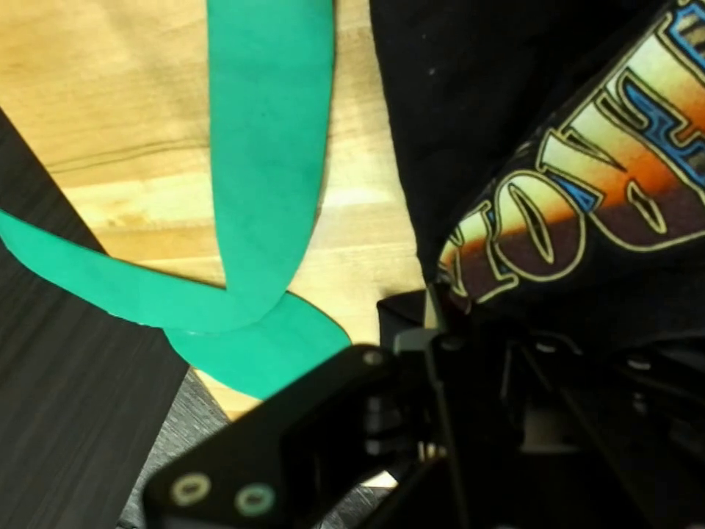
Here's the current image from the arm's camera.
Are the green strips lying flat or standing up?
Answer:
The green strips are lying flat.
What is the depth value of the spot at pixel <543, 181>, in cm?
Answer:
14.6 centimeters.
between the teal strip at <270, 132> and the spot at pixel <449, 297> which is further from camera
Answer:
The teal strip at <270, 132>.
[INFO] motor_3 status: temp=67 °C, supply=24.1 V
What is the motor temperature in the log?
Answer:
The log gives the motor temperature as 67 °C.
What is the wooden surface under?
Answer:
The green strips and the black fabric
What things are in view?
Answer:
Green strips, black printed fabric, a wooden surface, a black gripper
what depth is the spot at pixel <325, 182> at
Give it in cm.
Answer:
24.8 centimeters.
Does the wooden table at <117, 148> appear closer to the camera than the black shirt at <402, 81> in this picture? True or false?
Answer:
False.
